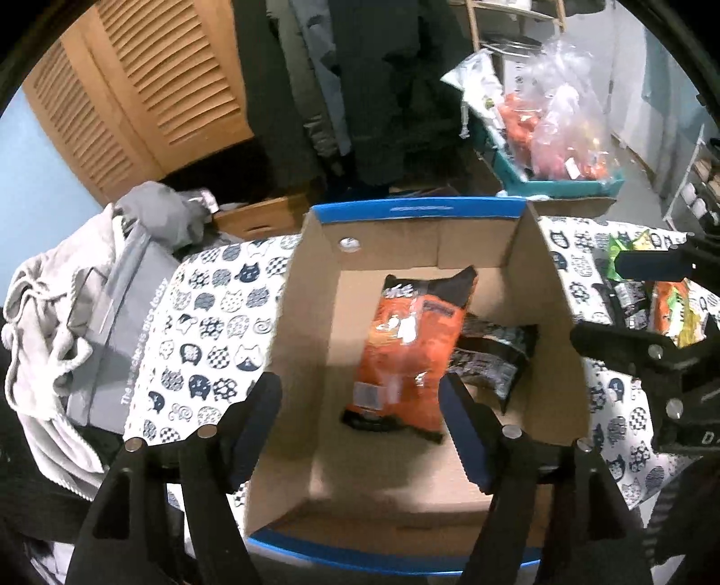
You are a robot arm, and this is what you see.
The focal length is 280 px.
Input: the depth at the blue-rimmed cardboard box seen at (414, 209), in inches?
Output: It's about 10.2 inches away.
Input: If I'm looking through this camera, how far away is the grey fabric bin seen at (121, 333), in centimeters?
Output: Around 31.0 centimeters.
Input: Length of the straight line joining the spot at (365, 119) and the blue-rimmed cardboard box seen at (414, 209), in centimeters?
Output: ~27.7 centimeters
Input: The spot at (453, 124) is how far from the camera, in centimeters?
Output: Roughly 47.6 centimeters from the viewpoint.
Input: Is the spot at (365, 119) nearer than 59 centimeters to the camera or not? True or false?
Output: True
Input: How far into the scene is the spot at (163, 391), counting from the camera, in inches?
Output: Looks like 12.4 inches.
